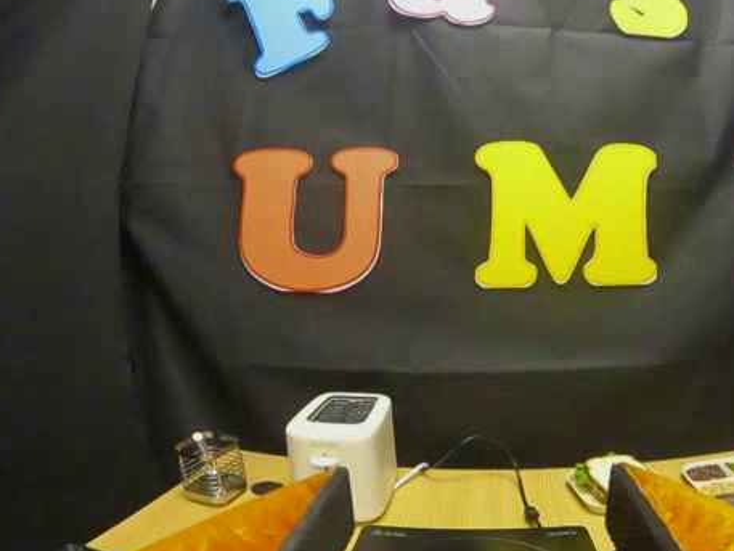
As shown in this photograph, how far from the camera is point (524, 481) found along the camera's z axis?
0.763 m

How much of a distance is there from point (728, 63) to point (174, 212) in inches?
50.13

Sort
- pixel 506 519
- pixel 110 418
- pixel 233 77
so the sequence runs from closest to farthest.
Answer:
pixel 506 519
pixel 110 418
pixel 233 77

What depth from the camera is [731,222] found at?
33.76 inches

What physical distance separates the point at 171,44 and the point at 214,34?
0.357 feet

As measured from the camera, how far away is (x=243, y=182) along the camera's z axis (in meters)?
1.001

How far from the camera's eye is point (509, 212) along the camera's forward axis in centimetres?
93.0

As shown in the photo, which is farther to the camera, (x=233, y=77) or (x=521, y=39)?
(x=233, y=77)

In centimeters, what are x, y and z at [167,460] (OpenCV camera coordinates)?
(-46.3, 45.5, 101.7)

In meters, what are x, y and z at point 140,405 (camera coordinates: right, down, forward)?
(-0.495, 0.308, 0.991)

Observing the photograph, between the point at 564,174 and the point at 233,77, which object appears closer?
the point at 564,174

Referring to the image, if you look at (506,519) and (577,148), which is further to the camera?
(577,148)

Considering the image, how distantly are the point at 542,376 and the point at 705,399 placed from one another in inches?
14.43

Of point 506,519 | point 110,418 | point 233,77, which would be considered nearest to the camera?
point 506,519

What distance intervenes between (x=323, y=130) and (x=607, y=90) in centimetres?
59.1

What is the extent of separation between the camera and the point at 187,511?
642 mm

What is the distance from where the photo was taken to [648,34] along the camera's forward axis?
889 mm

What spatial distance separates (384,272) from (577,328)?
1.265 ft

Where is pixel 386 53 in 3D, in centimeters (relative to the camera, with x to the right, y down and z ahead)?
(1.9, -51.4, 97.0)

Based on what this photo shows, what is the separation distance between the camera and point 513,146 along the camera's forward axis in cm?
93.2

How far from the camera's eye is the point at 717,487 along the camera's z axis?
59.1cm

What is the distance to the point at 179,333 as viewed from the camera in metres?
1.014

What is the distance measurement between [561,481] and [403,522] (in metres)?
0.284
